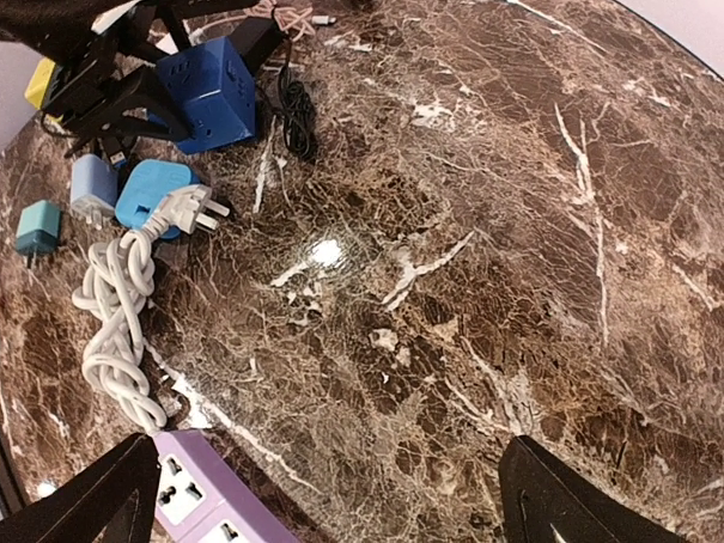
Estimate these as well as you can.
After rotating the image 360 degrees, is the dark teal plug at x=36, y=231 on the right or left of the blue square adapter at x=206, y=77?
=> left
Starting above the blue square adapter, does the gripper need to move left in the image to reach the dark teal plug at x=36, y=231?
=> yes
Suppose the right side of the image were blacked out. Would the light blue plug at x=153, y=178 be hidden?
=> no
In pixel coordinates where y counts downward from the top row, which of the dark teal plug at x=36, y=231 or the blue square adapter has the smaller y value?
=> the blue square adapter
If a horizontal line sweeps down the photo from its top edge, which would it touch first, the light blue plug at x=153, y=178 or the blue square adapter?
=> the blue square adapter
